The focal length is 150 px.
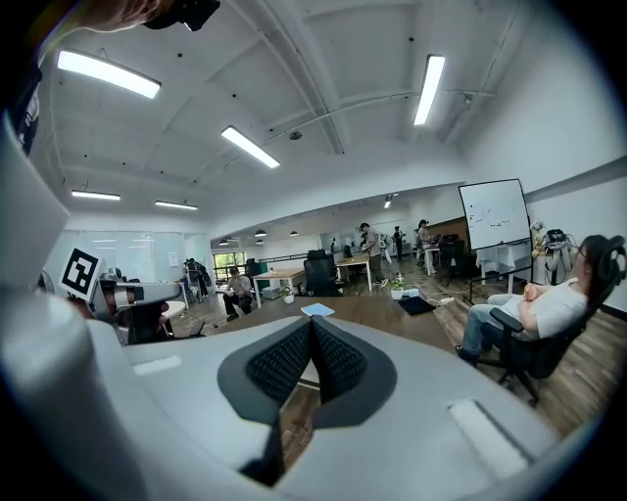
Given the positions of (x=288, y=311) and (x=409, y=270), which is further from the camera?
(x=409, y=270)

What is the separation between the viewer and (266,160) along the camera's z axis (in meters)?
2.38

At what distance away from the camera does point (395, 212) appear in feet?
16.16

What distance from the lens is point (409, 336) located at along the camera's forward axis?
0.49m

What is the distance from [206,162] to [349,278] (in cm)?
534.2

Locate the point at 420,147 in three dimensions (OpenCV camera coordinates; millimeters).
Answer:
(2469, -2238, 2605)

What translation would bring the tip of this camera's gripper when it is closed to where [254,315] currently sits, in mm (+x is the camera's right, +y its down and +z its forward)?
(-430, 474, 884)

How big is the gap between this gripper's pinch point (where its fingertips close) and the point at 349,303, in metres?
1.00

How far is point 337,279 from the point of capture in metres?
3.04

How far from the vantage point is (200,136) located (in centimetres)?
220.4

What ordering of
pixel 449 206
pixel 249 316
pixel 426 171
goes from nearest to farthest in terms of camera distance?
pixel 249 316, pixel 426 171, pixel 449 206

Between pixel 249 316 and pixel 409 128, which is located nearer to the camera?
pixel 249 316

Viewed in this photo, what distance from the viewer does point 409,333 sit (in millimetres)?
511

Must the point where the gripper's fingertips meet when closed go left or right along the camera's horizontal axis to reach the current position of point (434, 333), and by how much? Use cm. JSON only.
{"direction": "right", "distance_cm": 50.1}

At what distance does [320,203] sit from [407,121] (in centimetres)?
263.6

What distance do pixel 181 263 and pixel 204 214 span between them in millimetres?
1984

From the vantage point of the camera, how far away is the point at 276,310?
105.1 cm

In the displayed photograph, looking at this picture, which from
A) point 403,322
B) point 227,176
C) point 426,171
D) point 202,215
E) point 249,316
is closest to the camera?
point 403,322

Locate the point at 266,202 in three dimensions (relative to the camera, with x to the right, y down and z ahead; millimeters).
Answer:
(-1340, -1223, 4089)

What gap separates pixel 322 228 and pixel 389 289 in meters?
3.43

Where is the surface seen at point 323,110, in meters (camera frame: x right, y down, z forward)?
(0.181, -2.354, 2.066)

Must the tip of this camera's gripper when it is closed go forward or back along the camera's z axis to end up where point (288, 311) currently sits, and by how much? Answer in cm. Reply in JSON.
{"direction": "forward", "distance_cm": 89.9}

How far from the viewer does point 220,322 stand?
2488mm

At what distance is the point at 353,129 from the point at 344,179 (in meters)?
1.13

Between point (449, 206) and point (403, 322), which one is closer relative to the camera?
point (403, 322)

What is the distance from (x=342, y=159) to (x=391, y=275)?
11.710ft

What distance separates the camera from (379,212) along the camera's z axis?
201.06 inches
